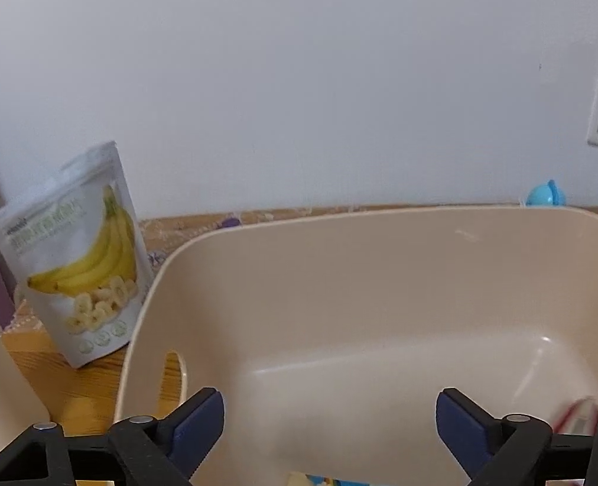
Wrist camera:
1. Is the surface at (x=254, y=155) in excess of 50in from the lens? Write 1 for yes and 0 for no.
0
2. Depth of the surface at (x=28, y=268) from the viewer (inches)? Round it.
11in
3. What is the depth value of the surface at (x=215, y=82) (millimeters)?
451mm
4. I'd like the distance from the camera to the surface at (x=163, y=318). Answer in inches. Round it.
9in
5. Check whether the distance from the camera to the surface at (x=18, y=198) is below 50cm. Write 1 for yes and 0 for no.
1
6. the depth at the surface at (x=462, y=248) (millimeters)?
279mm
